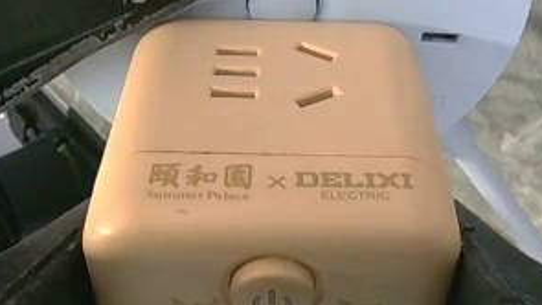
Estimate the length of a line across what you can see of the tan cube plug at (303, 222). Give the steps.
True size ≈ 5.5 cm
Endpoints: (85, 222), (458, 222)
Size in pixels = 458 - 85 = 373 px
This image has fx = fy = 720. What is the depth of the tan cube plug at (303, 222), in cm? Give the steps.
Depth = focal length * true size / size in pixels = 720 * 5.5 / 373 = 10.6 cm
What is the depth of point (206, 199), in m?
0.105
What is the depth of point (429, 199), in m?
0.107
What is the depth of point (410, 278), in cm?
10.7
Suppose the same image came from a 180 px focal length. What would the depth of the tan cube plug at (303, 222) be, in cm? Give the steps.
Depth = focal length * true size / size in pixels = 180 * 5.5 / 373 = 2.7 cm
